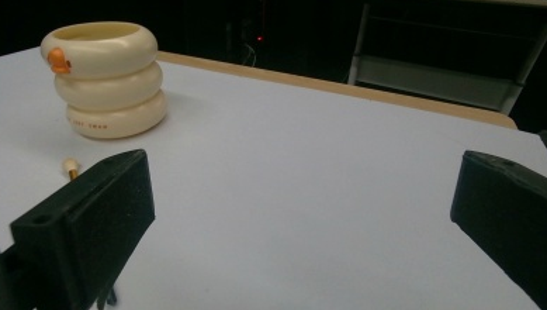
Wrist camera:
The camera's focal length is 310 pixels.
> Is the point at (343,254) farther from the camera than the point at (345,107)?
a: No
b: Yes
a: No
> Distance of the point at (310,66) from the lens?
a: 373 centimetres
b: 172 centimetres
b: 172 centimetres
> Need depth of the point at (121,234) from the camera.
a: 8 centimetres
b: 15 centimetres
a: 8 centimetres
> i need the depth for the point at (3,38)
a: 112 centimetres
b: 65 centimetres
a: 112 centimetres
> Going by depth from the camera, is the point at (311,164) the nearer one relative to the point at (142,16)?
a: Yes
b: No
a: Yes
